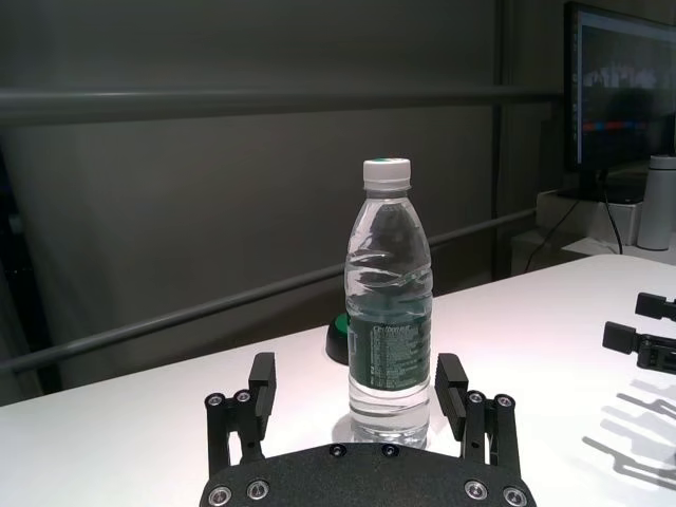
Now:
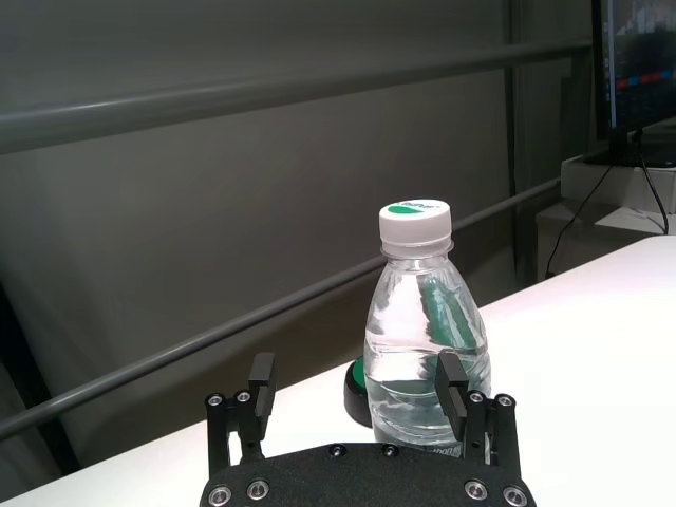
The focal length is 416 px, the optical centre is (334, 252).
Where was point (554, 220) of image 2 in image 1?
[526, 243]
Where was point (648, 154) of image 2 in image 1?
[610, 192]
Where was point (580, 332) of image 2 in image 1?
[524, 312]
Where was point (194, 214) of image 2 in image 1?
[204, 200]
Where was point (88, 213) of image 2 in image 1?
[112, 186]
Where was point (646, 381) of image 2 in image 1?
[566, 345]
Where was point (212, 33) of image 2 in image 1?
[239, 45]
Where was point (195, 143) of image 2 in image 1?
[213, 137]
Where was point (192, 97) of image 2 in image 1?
[220, 93]
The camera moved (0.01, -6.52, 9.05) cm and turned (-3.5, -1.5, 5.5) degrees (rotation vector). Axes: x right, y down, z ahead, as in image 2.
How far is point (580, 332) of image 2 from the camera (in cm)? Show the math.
Match in image 1: (524, 312)
Lens distortion: small
With the camera's turn undone = (524, 312) rotated by (3.5, 1.5, -5.5) degrees = (540, 268)
Disparity in y = 268 - 332 = -64 px
Pixels from centre = 268 - 252 = 16 px
Depth = (focal length * move down - pixels from centre * move ahead) / disparity = (416 * (-6.52) - 16 * 9.05) / (-64) = (-2712.32 - 144.8) / (-64) = -2857.12 / (-64) = 44.6 cm
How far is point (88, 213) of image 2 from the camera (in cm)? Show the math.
Match in image 1: (112, 186)
Lens distortion: small
With the camera's turn undone = (112, 186) rotated by (3.5, 1.5, -5.5) degrees = (117, 182)
Disparity in y = 182 - 213 = -31 px
Pixels from centre = 182 - 252 = -70 px
Depth = (focal length * move down - pixels from centre * move ahead) / disparity = (416 * (-6.52) - (-70) * 9.05) / (-31) = (-2712.32 - (-633.5)) / (-31) = -2078.82 / (-31) = 67.1 cm
